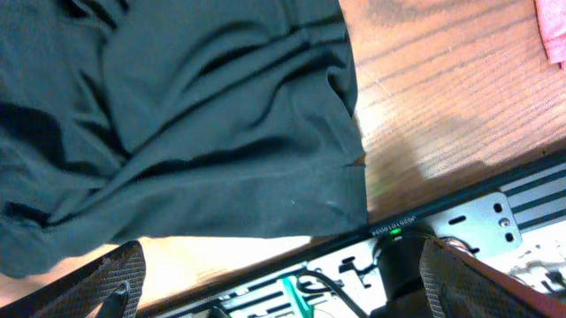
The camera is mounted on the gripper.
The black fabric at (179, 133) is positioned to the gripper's left.
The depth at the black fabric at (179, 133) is 27.3 cm.
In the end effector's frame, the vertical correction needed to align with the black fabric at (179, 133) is 2.2 cm down.
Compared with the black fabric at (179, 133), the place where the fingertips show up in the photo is lower.
